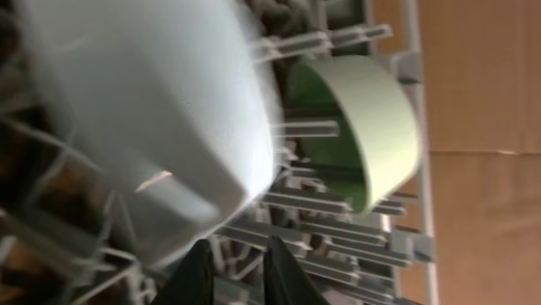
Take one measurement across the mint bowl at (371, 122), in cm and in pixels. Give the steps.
Real size ≈ 10.0 cm
Edge pixels: (320, 59), (388, 194)
Size in the image = √((388 − 320)² + (194 − 59)²) = 151 px
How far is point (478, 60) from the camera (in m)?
0.385
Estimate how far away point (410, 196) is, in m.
0.344
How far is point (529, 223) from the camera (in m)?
0.394
